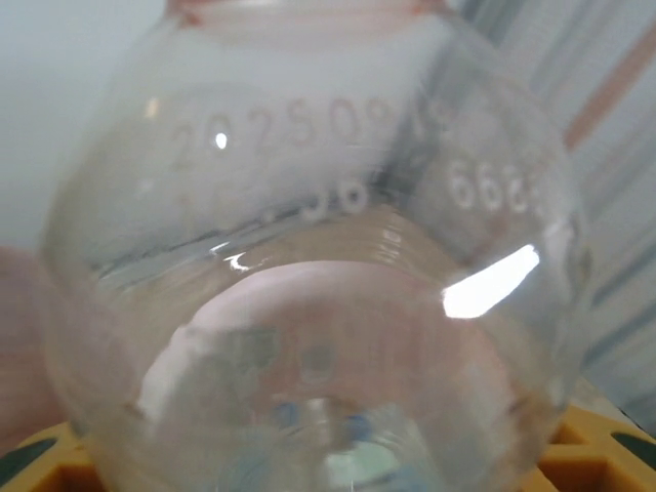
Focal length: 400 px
whats closer to the camera the spot at (x=519, y=71) or the spot at (x=75, y=441)
The spot at (x=75, y=441) is closer to the camera.
Is the camera more than 200 mm away from the spot at (x=64, y=113)? (Y/N)
Y
I'd like the distance from the camera to the spot at (x=17, y=247). (in mm) No need to be exact.
538 mm or so.
